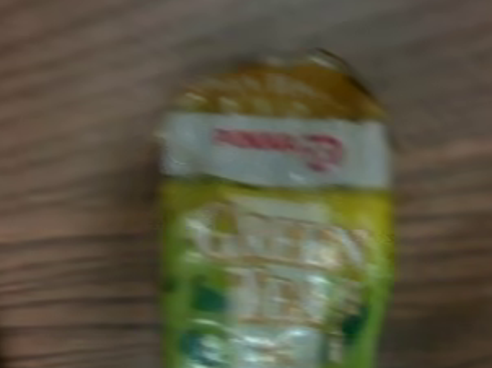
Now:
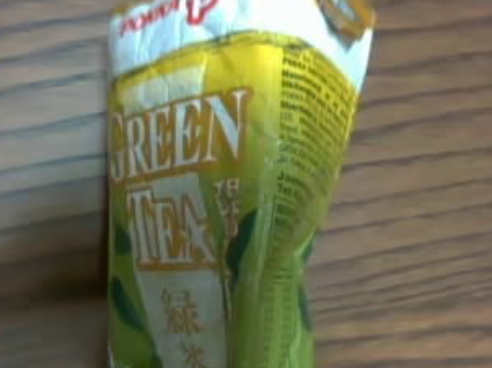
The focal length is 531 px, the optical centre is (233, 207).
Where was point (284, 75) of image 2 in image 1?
moved
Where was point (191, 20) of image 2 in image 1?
moved
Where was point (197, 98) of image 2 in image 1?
moved
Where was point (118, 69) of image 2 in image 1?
moved
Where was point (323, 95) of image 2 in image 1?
moved
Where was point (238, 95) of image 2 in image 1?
moved
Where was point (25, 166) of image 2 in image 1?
out of view
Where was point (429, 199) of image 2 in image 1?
out of view
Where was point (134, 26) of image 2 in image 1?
moved
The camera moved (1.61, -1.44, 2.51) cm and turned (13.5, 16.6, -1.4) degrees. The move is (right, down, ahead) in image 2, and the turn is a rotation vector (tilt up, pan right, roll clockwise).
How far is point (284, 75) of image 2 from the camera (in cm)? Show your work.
Same point in image 1: it moved, so can't triangulate
Depth ≈ 9.3 cm
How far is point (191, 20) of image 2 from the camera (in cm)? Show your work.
Same point in image 1: it moved, so can't triangulate
Depth ≈ 10.6 cm
